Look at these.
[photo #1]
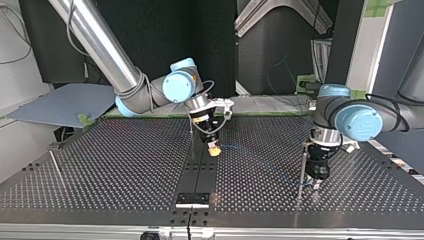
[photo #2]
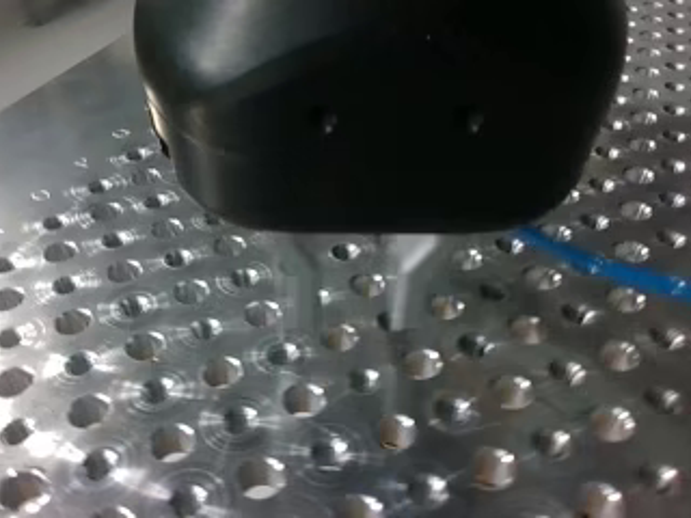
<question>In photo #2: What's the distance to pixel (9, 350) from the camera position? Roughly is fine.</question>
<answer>Roughly 15 cm.</answer>
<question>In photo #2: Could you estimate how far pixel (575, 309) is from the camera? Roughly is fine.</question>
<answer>Roughly 16 cm.</answer>
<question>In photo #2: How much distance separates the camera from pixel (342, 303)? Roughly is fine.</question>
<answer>Roughly 16 cm.</answer>
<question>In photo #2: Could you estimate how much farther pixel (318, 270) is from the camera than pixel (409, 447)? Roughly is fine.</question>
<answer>Roughly 4 cm.</answer>
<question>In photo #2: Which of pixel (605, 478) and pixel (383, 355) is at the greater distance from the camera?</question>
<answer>Pixel (383, 355).</answer>
